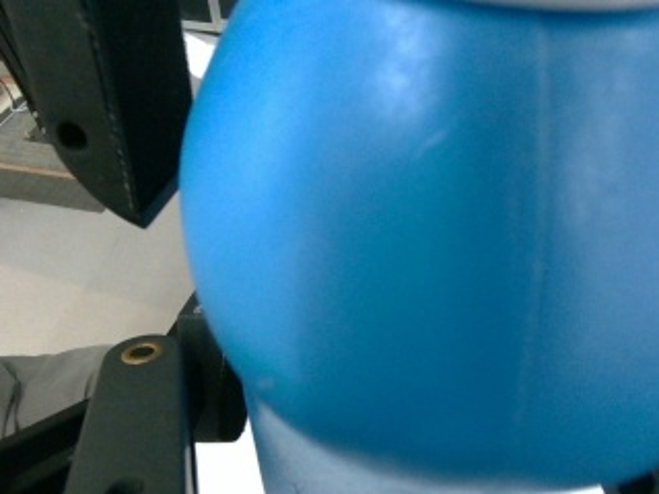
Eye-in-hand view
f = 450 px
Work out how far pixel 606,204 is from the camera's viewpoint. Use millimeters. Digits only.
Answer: 48
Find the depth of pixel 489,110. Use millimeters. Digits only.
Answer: 47
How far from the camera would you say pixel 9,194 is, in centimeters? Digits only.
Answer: 137.6
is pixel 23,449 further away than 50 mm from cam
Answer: Yes
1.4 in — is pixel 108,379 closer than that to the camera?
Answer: No
